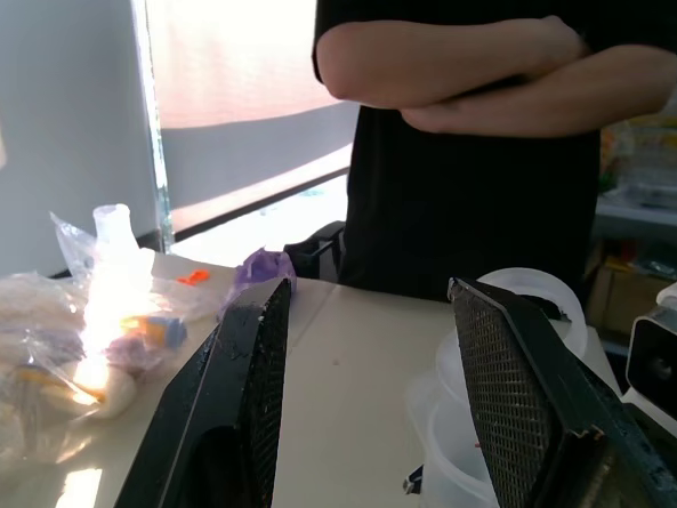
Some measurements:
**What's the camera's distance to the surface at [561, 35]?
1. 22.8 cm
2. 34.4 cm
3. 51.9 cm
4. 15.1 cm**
3.

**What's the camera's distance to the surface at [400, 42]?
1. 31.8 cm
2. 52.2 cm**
2.

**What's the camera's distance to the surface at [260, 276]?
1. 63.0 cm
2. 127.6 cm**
1.

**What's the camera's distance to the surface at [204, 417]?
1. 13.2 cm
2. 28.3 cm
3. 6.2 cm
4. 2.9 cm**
3.

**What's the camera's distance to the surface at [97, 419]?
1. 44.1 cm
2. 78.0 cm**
1.

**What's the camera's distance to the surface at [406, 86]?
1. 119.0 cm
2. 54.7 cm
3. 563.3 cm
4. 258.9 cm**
2.

